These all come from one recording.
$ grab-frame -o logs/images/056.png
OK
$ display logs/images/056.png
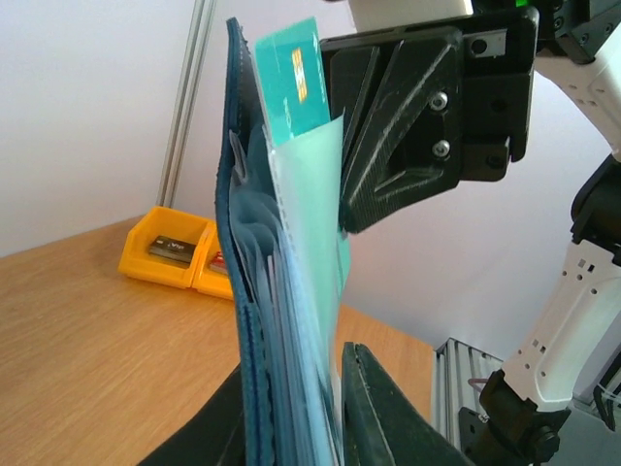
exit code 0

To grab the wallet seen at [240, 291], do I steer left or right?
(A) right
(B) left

(B)

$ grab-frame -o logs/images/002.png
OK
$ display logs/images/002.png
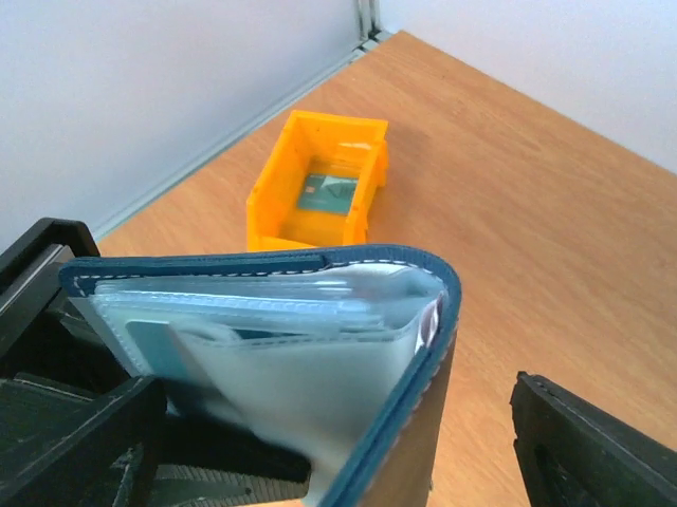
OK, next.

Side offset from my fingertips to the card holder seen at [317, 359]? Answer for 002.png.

left 0.4 cm

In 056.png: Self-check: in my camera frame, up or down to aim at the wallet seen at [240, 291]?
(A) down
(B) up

(B)

